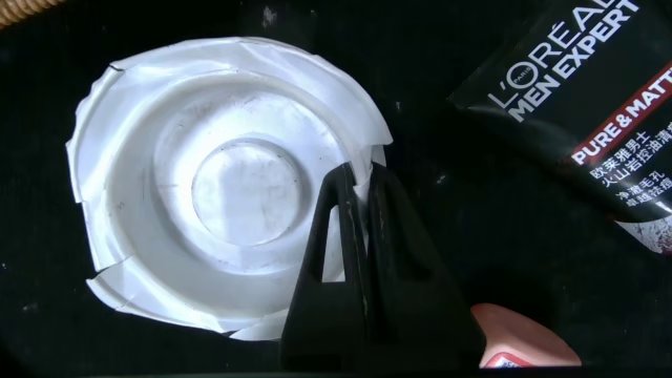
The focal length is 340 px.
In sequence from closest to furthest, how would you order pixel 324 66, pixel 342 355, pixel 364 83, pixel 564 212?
pixel 342 355, pixel 324 66, pixel 364 83, pixel 564 212

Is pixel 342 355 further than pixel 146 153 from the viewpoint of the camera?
No

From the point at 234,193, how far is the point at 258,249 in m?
0.023

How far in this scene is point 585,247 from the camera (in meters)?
0.158

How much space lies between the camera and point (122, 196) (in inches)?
4.37

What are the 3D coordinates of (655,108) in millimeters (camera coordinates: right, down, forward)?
(110, -27, 113)

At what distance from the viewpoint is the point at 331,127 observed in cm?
11.0

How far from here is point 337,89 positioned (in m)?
0.105

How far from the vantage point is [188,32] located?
11.6cm

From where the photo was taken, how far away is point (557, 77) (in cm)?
12.0

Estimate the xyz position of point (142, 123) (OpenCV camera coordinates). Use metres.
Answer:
(-0.059, -0.020, 0.106)

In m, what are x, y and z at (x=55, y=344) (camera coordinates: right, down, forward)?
(-0.120, 0.069, 0.147)

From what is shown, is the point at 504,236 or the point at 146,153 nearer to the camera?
the point at 146,153

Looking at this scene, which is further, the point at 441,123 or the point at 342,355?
the point at 441,123

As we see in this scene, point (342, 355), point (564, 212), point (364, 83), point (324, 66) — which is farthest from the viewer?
point (564, 212)

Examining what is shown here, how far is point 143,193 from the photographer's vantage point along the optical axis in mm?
115

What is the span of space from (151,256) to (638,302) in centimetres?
22.8

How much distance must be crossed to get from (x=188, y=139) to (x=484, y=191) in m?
0.119

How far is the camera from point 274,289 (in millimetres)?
124

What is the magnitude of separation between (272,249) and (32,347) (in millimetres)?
120

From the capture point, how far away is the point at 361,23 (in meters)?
0.120

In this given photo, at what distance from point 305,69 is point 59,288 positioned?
0.445ft

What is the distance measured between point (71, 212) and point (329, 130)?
0.347ft
